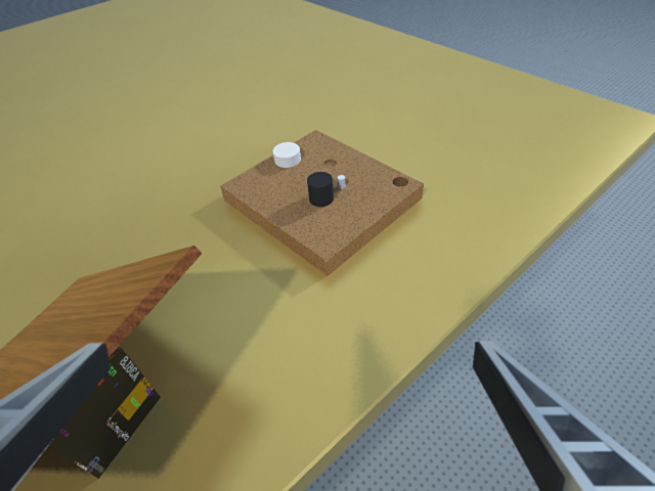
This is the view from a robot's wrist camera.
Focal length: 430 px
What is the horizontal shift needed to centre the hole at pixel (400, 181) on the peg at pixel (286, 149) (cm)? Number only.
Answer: 12.3
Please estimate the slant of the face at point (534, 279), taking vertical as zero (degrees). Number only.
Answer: 90
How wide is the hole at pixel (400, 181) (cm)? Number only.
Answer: 1.6
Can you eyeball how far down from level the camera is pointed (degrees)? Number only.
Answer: 47
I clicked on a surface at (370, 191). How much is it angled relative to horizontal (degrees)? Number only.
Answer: 0
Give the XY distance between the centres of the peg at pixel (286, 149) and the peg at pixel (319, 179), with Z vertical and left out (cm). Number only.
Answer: 7.6
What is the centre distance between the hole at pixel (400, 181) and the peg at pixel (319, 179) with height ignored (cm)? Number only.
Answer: 8.0
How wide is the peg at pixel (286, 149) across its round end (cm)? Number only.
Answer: 2.8
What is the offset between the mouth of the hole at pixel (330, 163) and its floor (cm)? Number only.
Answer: 0.3
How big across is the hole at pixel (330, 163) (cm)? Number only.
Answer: 1.4
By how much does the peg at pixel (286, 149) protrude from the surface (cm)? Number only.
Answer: 1.2
